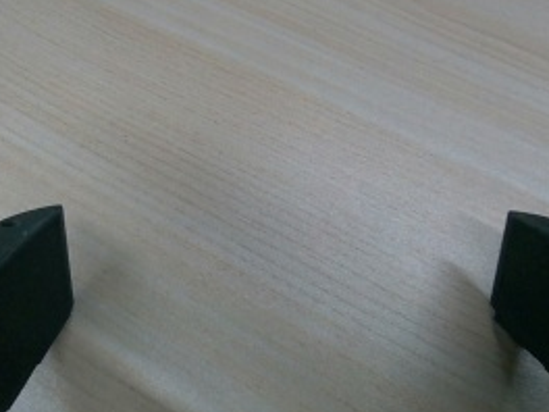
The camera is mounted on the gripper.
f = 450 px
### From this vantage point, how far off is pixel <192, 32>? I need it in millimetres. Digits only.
128

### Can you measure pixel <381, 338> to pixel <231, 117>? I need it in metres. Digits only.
0.063

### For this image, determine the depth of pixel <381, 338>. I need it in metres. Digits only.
0.095

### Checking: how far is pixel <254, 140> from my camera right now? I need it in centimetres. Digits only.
11.4

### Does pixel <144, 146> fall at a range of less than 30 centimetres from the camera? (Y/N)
Y

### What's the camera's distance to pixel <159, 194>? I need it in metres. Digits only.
0.105

